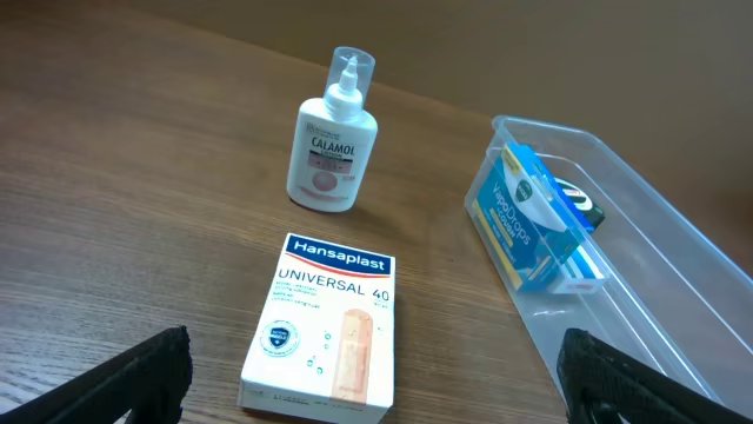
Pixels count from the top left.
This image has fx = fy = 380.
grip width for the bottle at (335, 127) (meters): 0.061
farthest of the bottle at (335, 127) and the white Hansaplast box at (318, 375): bottle
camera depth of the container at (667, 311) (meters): 0.302
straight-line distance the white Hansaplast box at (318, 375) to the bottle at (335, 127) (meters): 0.172
